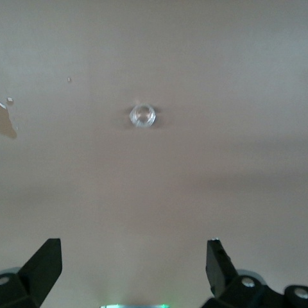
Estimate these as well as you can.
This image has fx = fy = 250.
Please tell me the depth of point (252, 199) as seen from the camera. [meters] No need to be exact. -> 0.61 m.
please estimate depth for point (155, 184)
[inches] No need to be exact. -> 24 in.
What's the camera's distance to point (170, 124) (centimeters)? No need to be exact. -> 57 cm.
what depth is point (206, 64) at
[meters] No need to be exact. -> 0.54 m.
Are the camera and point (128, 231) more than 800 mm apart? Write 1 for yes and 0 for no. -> 0
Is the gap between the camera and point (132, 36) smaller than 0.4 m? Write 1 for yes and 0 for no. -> 0
